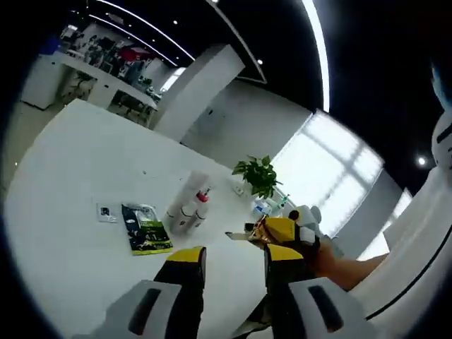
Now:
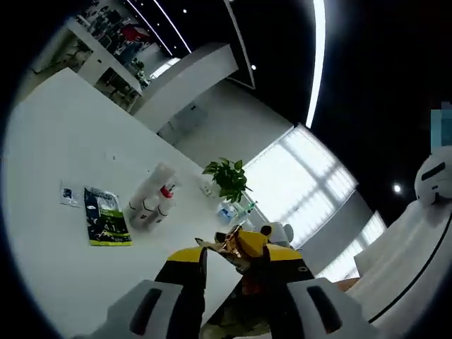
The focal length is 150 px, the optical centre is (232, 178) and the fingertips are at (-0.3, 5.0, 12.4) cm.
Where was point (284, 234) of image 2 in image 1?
[311, 215]
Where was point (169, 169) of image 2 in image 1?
[202, 176]
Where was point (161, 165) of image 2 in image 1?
[194, 173]
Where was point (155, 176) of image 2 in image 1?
[189, 184]
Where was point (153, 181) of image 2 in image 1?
[188, 188]
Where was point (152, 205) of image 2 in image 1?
[190, 211]
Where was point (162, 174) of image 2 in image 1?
[196, 180]
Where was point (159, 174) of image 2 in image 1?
[193, 181]
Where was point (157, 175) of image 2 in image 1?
[191, 182]
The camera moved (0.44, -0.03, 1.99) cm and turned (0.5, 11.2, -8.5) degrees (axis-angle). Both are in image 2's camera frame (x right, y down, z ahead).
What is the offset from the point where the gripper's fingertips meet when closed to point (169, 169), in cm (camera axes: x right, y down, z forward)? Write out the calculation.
Same point in image 1: (202, 176)
Lens distortion: small
Corrected for the turn = (202, 176) rotated by (-0.5, -11.2, 8.5) degrees = (171, 170)
Shift in x = 171 - 169 = 2 px, too small to triangulate
Depth by eye: about 32.9 cm
Right of the camera: about -14.9 cm
Down from the camera: about -2.1 cm
Offset = (right, down, depth) - fingertips = (-14.9, -2.1, 32.9) - (-0.3, 5.0, 12.4) = (-14.6, -7.1, 20.5) cm
Between the fingers? no
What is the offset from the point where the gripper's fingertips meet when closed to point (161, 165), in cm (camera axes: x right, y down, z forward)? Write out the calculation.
Same point in image 1: (194, 173)
Lens distortion: small
Corrected for the turn = (194, 173) rotated by (-0.5, -11.2, 8.5) degrees = (162, 166)
Shift in x = 162 - 161 = 1 px, too small to triangulate
Depth by eye: about 30.9 cm
Right of the camera: about -16.1 cm
Down from the camera: about -3.0 cm
Offset = (right, down, depth) - fingertips = (-16.1, -3.0, 30.9) - (-0.3, 5.0, 12.4) = (-15.8, -8.0, 18.5) cm
Between the fingers? no
